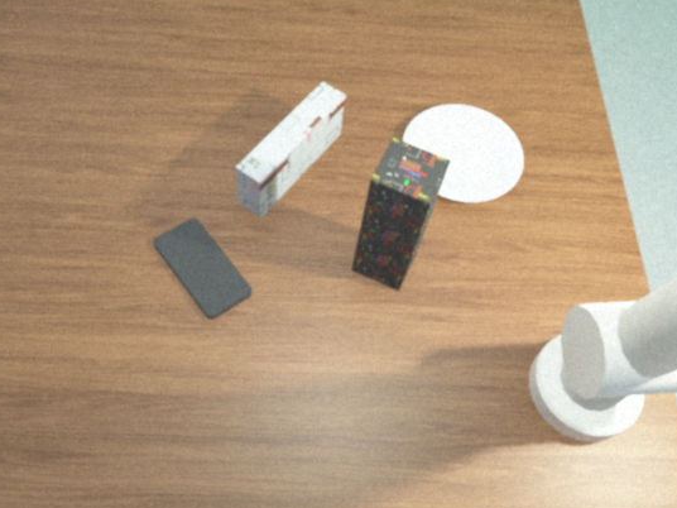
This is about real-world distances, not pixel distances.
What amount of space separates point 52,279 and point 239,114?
0.362 meters

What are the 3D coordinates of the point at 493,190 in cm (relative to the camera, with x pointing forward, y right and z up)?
(97.9, 22.0, 9.1)

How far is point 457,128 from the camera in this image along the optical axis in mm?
1043

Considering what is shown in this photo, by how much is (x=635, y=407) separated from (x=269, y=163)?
1.763 feet

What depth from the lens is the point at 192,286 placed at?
0.869 meters

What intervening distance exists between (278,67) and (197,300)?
42.3 cm

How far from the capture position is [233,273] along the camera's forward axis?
88.3 centimetres

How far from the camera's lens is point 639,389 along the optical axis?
70.3cm

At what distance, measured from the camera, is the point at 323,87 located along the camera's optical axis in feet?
3.135

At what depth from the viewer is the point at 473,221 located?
3.169 feet

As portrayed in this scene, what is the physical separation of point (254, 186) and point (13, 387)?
0.375 metres

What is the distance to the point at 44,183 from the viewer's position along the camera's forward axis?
36.87 inches

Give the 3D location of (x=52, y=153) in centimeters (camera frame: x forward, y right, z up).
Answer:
(96.3, -40.3, 14.1)

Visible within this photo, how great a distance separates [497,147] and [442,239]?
7.32 inches

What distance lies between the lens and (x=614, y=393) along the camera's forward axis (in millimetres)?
702

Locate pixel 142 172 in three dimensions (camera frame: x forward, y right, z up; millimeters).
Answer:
(960, -275, 114)

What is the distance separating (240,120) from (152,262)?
0.870ft

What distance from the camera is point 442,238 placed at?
0.948 metres
